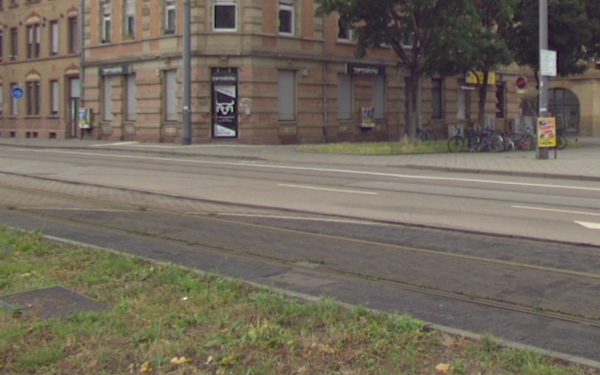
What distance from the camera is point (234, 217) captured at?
1130 centimetres

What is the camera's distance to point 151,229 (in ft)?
33.8

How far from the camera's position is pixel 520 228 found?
9792 mm

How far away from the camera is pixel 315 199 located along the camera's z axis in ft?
45.3

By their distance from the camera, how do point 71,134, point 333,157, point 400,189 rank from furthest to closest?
point 71,134, point 333,157, point 400,189

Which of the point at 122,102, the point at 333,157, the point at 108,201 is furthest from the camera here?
the point at 122,102

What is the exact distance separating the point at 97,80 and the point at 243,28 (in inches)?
424

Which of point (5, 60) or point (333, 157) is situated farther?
point (5, 60)

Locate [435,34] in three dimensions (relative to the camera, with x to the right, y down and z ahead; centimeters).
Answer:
(549, -601, 2975)

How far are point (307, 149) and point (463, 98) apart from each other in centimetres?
1840

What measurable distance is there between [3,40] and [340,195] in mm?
40371

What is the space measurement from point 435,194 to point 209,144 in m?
20.5

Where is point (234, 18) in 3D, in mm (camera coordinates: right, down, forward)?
(-2919, -7376, 33712)

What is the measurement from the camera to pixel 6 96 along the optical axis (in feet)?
160

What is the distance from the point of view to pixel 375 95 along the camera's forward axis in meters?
39.9

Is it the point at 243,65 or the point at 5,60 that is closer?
the point at 243,65

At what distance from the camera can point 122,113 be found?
3893 centimetres

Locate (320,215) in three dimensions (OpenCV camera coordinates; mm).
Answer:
(318, 390, 11096)

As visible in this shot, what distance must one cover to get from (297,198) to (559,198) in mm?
4840

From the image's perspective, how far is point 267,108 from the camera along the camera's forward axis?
3449 centimetres

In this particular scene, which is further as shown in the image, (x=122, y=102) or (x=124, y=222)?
(x=122, y=102)

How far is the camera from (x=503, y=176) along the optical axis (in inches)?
753

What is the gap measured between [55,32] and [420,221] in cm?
3815
